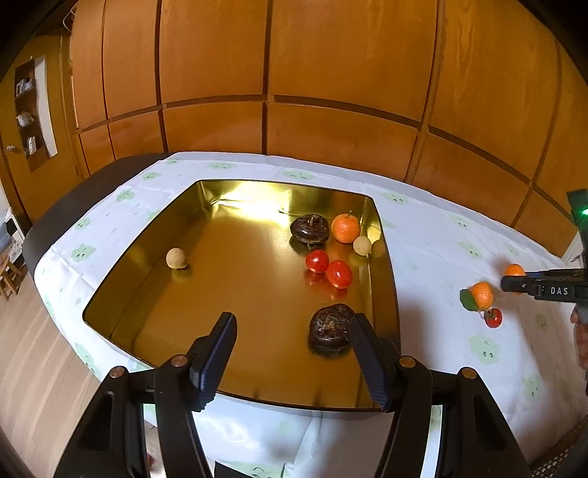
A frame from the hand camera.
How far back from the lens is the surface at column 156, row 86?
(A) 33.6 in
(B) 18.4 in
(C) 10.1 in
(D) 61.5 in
B
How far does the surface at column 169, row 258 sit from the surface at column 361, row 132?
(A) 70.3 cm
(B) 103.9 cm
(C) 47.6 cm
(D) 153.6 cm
C
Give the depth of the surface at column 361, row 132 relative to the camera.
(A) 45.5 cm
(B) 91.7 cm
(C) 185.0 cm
A
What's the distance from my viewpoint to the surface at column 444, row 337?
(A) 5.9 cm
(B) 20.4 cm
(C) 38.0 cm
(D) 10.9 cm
B
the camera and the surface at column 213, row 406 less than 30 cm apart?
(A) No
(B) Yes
B
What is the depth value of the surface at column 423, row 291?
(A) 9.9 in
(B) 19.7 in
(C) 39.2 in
A
